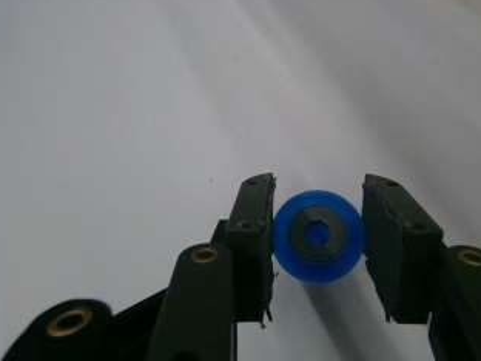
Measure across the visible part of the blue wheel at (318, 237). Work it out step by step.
Physical span ≈ 2.4 cm
Opposite edges: (318, 190), (318, 283)
Apparent span = 283 − 190 = 93 px
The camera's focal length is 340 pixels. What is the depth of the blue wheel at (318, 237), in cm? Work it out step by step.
Depth = focal length × physical span / apparent span = 340 × 2.4 / 93 = 8.8 cm
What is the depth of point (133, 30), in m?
0.201
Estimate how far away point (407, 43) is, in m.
0.174
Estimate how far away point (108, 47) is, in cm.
19.6
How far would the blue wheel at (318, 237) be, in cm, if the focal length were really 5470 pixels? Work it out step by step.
Depth = focal length × physical span / apparent span = 5470 × 2.4 / 93 = 141.2 cm
